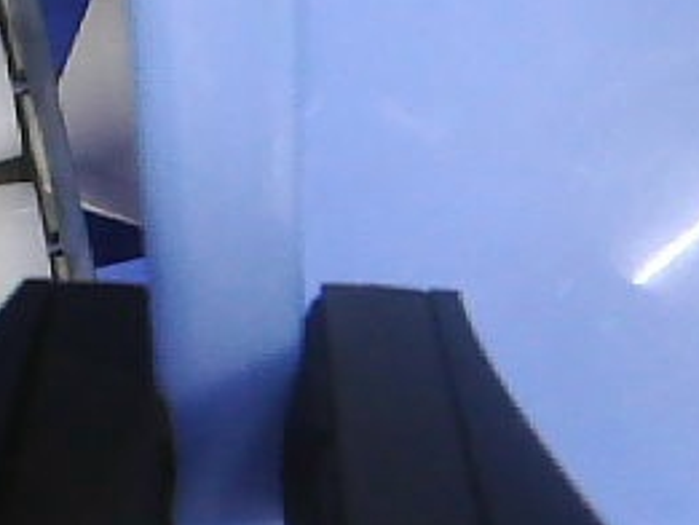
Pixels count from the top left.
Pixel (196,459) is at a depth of eleven centimetres.
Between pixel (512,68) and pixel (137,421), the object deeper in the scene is pixel (512,68).
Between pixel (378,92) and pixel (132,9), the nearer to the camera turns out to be pixel (132,9).
